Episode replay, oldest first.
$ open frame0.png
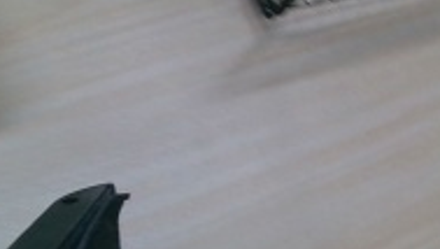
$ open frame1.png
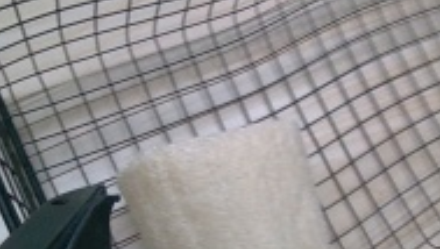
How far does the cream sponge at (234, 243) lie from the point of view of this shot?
0.147 meters.
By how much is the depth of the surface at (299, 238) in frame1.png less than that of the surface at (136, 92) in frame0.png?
0.050 meters.
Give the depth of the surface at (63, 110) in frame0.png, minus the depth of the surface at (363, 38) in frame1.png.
-0.067 meters.
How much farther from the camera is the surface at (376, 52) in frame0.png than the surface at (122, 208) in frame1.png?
0.041 meters.
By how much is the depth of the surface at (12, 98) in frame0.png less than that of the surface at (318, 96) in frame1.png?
0.055 meters.
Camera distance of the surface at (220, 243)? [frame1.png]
0.147 meters.
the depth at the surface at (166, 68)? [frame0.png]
0.211 meters.
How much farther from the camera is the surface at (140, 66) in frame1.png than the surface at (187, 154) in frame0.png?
0.030 meters.
